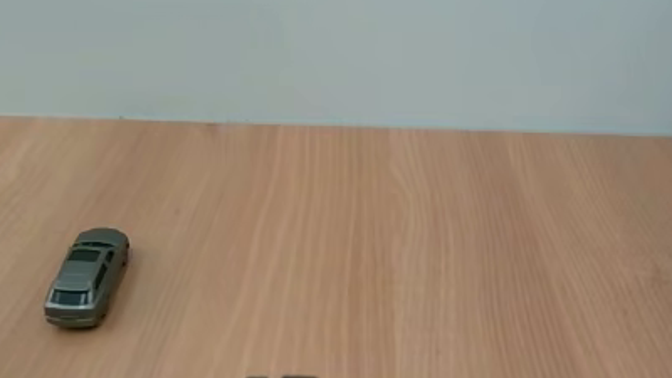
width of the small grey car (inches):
1.0
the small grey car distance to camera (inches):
12.0
